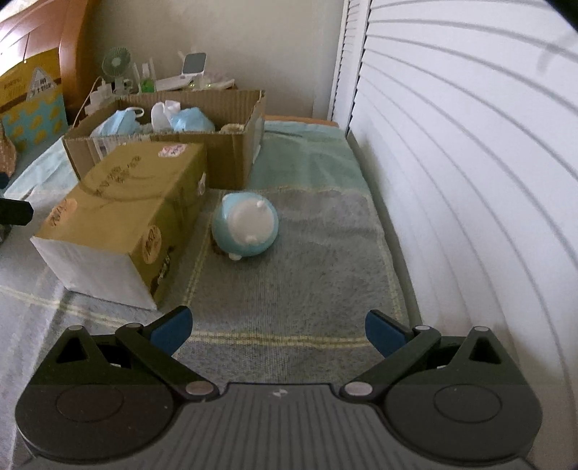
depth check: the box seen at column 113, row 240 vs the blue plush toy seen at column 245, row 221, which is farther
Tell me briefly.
The blue plush toy is the more distant one.
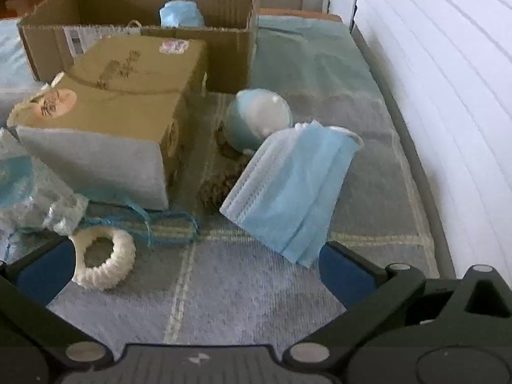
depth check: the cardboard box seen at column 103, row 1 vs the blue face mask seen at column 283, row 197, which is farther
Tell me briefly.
The cardboard box is the more distant one.
